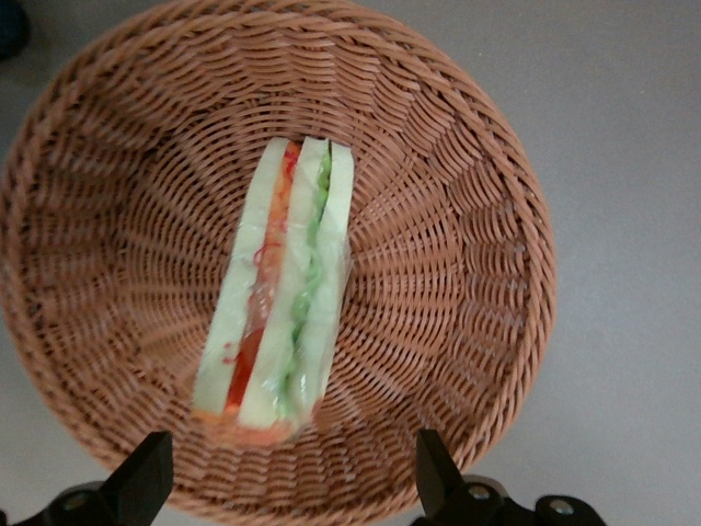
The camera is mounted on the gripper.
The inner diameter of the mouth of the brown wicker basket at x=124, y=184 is 270 mm.
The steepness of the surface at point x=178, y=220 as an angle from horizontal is 4°.
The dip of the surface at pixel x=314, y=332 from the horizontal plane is 53°.
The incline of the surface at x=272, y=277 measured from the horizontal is 50°.
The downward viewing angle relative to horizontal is 76°.
